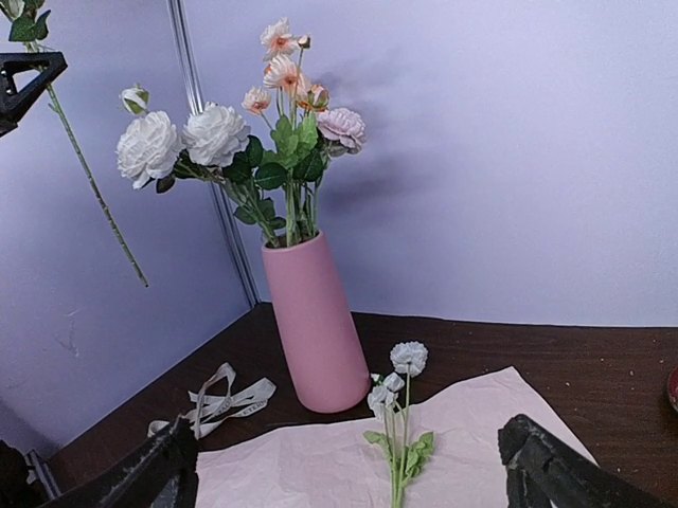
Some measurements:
the spot at pixel (601, 490) z distance from camera: 1.9 in
depth gap the spot at pixel (58, 201) vs the spot at pixel (338, 440): 4.5 in
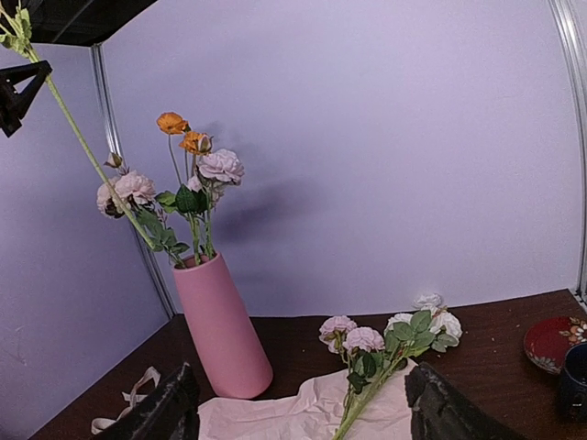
the spot at pixel (158, 146) z distance from camera: 31.6 in
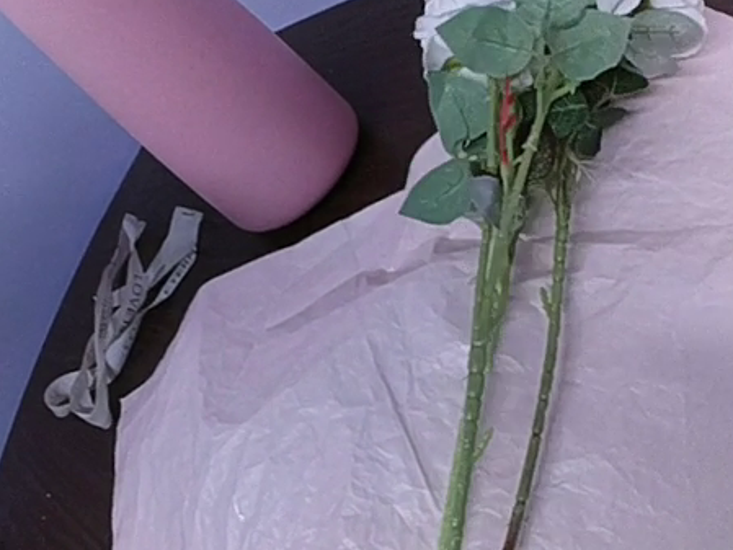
the spot at pixel (392, 278) z distance from camera: 11.2 in
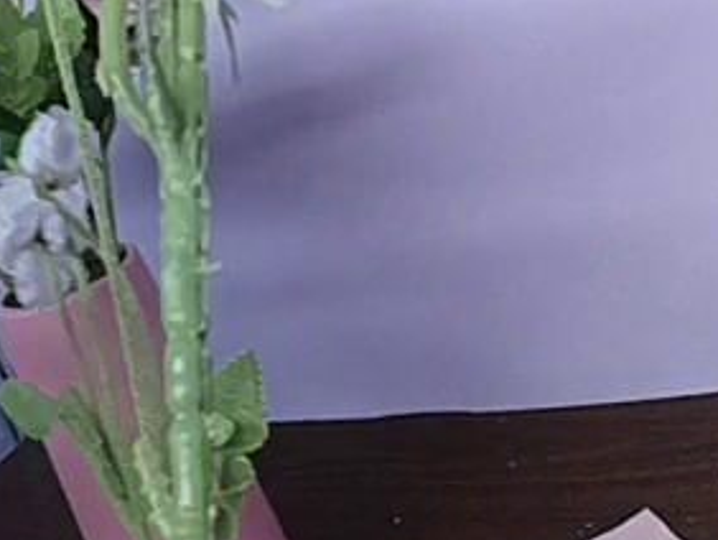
the spot at pixel (561, 87) z distance from camera: 23.4 in
